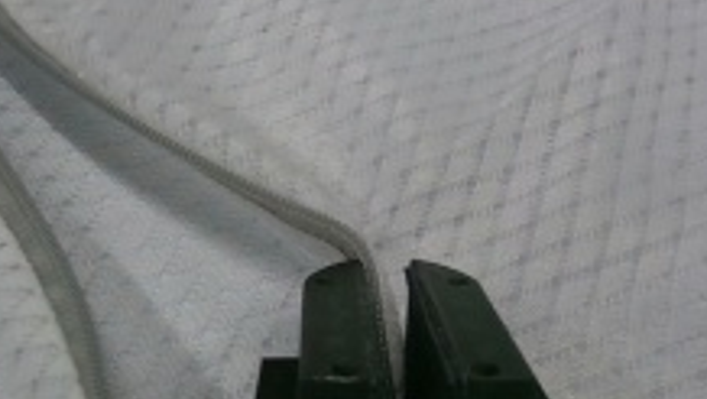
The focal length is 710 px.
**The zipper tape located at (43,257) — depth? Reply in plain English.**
Somewhere near 10.3cm.

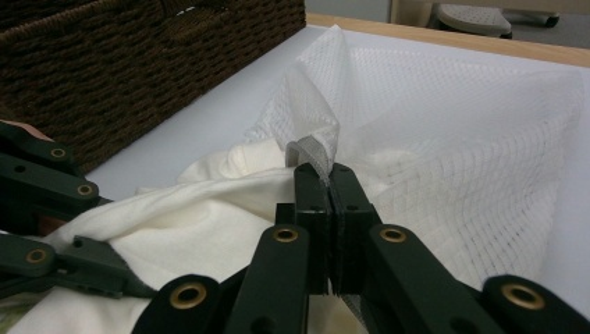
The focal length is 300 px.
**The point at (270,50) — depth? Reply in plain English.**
Somewhere near 40.6cm.

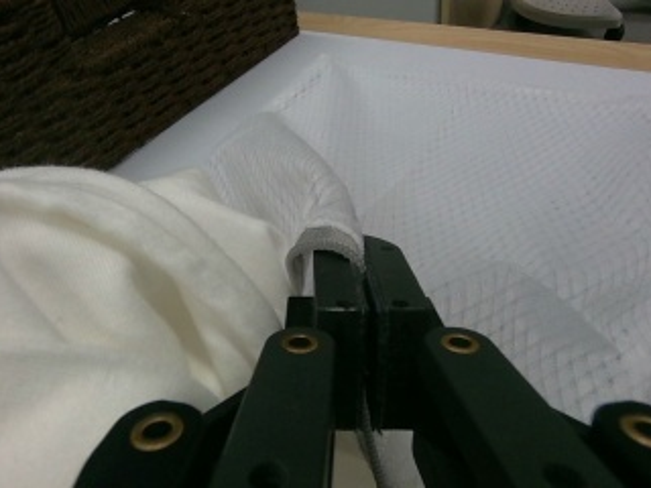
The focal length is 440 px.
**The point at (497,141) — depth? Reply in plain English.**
Somewhere near 27.5cm.

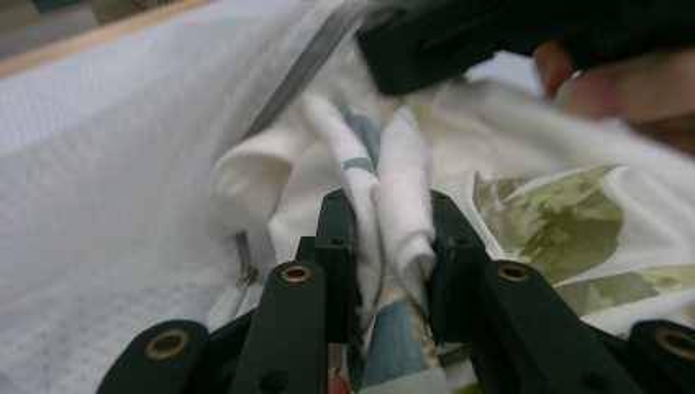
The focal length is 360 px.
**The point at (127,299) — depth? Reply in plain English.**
Somewhere near 16.4cm.

